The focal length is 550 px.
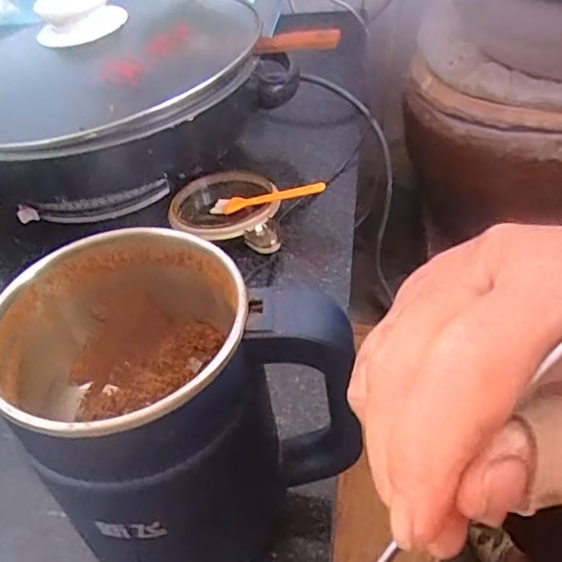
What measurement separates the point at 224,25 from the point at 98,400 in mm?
386

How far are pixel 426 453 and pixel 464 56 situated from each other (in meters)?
0.599

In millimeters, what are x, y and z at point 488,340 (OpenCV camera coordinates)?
(43, 12, 117)

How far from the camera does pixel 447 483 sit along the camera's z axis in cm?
11.7

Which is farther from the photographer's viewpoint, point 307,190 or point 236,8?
point 236,8

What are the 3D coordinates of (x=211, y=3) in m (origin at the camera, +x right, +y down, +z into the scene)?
(-0.064, -0.253, 0.496)

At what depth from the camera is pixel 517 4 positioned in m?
0.458

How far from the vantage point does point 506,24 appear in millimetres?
488

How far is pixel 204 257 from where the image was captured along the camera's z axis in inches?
9.44

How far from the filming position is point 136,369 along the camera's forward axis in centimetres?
27.2

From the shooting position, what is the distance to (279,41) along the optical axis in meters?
0.456

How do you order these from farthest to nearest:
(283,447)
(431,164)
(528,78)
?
(431,164) > (528,78) > (283,447)

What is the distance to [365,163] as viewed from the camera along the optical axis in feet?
3.286

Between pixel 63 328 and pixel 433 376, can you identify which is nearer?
pixel 433 376

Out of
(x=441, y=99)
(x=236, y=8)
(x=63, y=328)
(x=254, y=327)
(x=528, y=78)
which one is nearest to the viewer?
(x=254, y=327)

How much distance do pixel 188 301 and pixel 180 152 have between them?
0.253 m

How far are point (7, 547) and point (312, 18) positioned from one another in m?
0.734

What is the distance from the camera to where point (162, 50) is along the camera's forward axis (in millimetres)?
548

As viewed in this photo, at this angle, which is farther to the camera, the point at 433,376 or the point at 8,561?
the point at 8,561

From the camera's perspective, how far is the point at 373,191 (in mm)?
1038

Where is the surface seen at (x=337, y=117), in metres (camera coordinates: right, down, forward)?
(0.061, -0.177, 0.599)

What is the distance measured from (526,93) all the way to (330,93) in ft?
0.658
